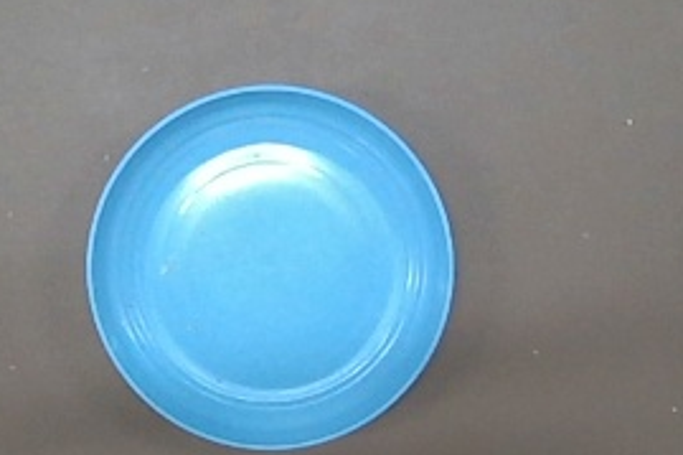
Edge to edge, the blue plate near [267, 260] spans 0.200 metres.
